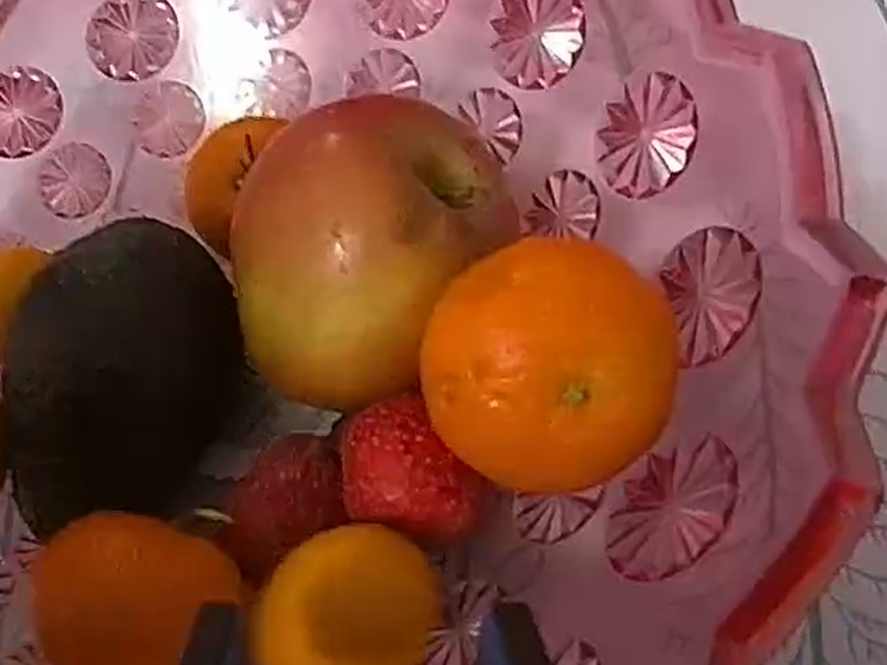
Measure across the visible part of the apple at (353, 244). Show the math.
Real span ≈ 6.7 cm
Endpoints: (264, 375), (445, 112)
Apparent span = √((445 - 264)² + (375 - 112)²) = 319 px
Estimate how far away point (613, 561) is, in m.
0.146
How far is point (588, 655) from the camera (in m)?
0.134
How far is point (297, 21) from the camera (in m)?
0.231
